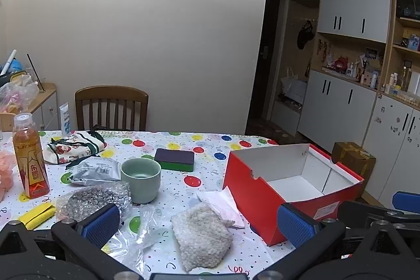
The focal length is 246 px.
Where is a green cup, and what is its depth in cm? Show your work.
Position in the image: (140, 179)
Opposite edges: (122, 180), (160, 180)
Size in the image = 160 - 122 = 38 px
Actual size ~ 7.6 cm
Distance = focal length * actual size / size in the image = 246 * 7.6 / 38 = 49.2 cm
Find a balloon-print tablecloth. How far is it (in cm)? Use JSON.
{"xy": [168, 138], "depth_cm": 80.8}
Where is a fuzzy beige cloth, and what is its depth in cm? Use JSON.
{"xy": [201, 236], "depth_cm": 38.7}
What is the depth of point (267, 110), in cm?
331.7
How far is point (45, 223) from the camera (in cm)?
38.4
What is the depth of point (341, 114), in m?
2.092
